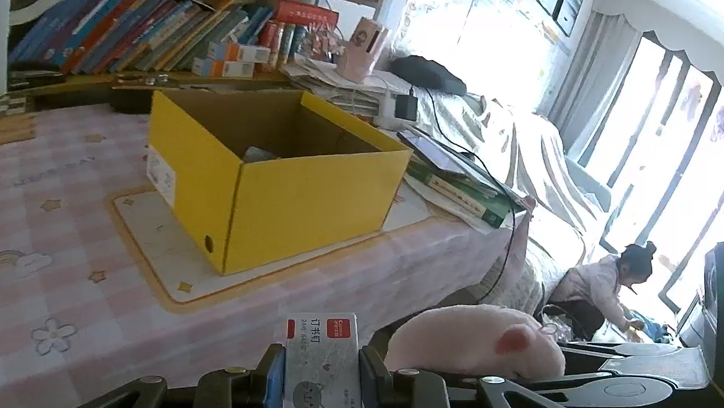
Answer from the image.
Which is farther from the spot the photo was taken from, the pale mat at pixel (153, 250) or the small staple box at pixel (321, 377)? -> The pale mat lies farther out.
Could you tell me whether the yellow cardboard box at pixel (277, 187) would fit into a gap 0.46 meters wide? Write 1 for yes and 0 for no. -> 1
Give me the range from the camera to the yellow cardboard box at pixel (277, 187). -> Roughly 0.331 meters.
